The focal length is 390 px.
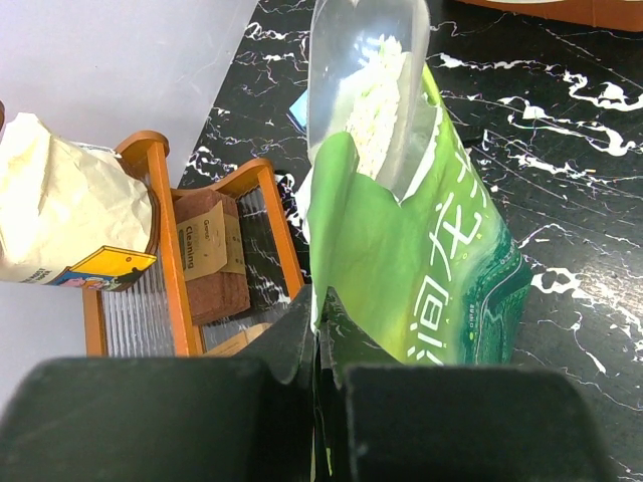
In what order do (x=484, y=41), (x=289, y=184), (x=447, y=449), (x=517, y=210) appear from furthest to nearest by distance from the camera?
1. (x=289, y=184)
2. (x=484, y=41)
3. (x=517, y=210)
4. (x=447, y=449)

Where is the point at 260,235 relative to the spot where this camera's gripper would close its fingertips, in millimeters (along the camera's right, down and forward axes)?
(-79, -31, 364)

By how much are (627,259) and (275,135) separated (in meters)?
0.413

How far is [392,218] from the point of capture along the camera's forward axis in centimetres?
17.3

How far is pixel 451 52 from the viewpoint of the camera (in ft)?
1.391

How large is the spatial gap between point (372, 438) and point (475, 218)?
0.219m

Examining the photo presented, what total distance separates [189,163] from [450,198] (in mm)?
499

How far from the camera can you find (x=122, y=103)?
50.7 centimetres

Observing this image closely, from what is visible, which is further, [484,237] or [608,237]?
[608,237]

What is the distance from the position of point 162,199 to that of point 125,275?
8.0 centimetres

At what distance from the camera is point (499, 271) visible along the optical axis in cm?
26.0

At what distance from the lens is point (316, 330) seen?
9.9 centimetres

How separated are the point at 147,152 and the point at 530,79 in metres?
0.391

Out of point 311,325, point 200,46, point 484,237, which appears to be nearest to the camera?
point 311,325

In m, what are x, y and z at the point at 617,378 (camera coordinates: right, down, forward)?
(0.231, 0.105, 0.304)

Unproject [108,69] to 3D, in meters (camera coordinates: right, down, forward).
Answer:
(-0.266, -0.217, 0.479)

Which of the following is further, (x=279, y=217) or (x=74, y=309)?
(x=74, y=309)

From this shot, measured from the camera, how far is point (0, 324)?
45.5 cm

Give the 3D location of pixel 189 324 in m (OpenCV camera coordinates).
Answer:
(-0.115, 0.069, 0.335)

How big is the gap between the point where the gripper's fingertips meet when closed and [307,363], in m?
0.070

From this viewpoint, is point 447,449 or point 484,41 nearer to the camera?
point 447,449

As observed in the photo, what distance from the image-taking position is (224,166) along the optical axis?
57.2 centimetres

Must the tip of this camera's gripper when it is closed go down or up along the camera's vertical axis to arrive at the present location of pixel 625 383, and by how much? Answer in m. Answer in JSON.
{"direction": "down", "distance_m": 0.088}

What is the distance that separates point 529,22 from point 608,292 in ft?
0.893

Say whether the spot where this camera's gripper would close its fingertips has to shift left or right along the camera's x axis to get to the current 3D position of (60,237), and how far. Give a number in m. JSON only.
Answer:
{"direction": "left", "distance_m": 0.197}

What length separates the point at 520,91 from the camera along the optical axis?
0.380 metres

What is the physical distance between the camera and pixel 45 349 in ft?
1.634
